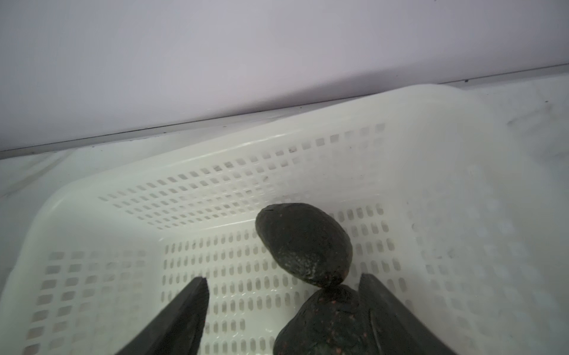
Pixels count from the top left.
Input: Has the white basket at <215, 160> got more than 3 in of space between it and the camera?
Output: Yes.
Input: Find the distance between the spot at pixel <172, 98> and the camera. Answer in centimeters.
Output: About 28.0 cm.
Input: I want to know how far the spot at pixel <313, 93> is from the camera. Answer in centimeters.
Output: Looks like 25.7 cm.
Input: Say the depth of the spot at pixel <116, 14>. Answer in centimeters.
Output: It's about 18.2 cm away.
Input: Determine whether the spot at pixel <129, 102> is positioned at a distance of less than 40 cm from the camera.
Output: Yes.
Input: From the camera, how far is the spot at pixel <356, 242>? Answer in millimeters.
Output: Somewhere near 197 mm.
